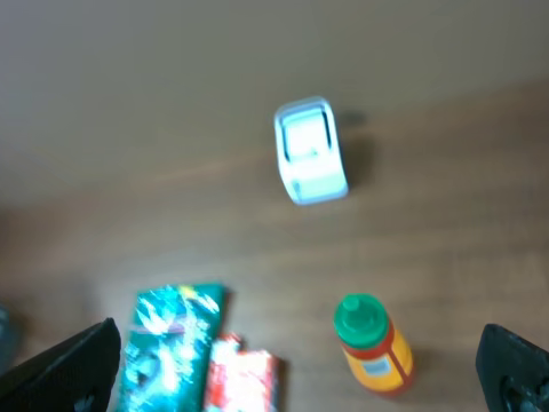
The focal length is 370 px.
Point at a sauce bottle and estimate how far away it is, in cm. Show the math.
Location: (376, 349)
Opposite edges: (348, 360), (396, 329)
Apparent size = sqrt((396 - 348)**2 + (360 - 329)**2) = 57 px
Actual size ~ 4.7 cm
Distance from the camera = focal length * actual size / apparent size = 370 * 4.7 / 57 = 30.5 cm
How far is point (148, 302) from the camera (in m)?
0.524
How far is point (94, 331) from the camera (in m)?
0.086
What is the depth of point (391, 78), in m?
0.577
